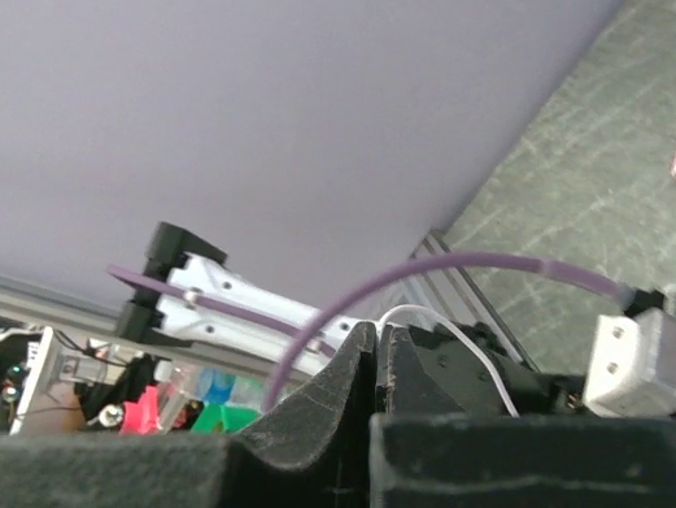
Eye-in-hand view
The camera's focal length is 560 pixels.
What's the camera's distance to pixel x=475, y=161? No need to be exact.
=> Around 77 cm.
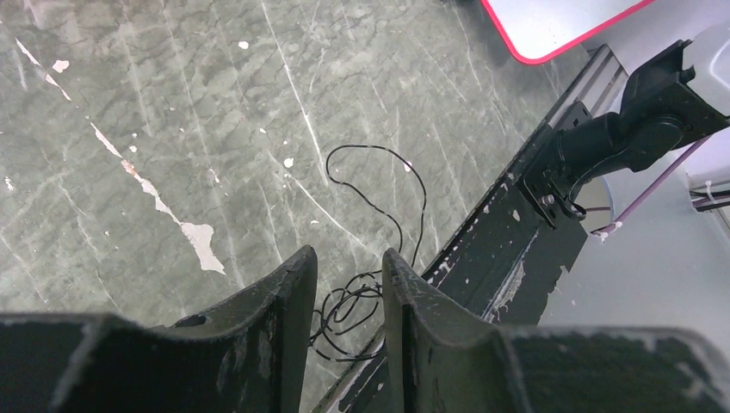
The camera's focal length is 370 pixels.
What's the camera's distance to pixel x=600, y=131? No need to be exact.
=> Around 38 cm.
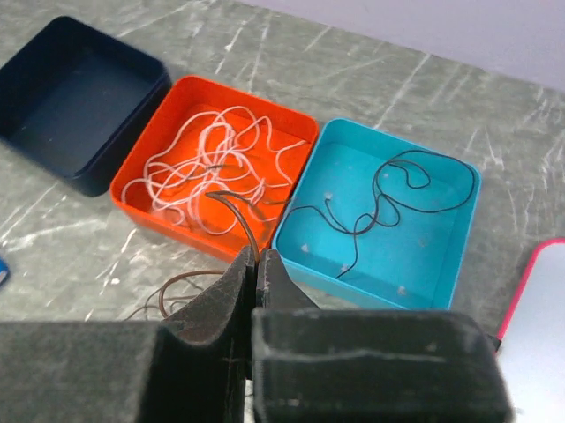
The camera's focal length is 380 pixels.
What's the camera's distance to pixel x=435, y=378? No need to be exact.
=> Around 3 cm.
